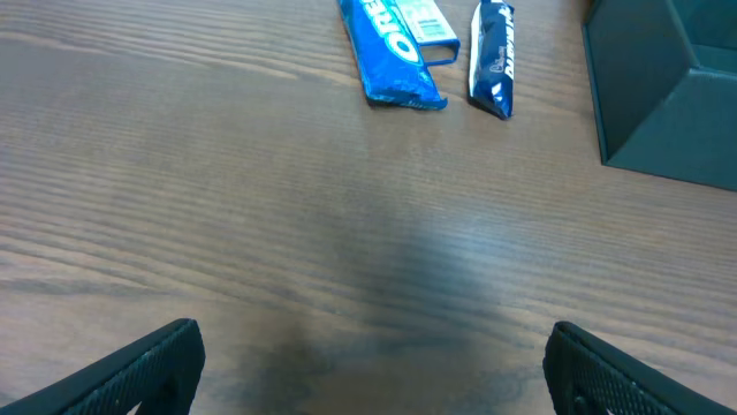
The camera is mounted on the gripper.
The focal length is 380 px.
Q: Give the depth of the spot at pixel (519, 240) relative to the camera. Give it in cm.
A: Roughly 22.3 centimetres
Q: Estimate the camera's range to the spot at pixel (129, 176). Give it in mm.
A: Roughly 237 millimetres
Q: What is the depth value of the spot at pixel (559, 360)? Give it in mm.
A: Roughly 89 millimetres
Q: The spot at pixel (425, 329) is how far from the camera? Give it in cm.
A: Roughly 19.3 centimetres
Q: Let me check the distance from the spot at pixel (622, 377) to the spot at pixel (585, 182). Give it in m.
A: Roughly 0.213 metres
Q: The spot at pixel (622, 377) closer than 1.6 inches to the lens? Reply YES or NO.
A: NO
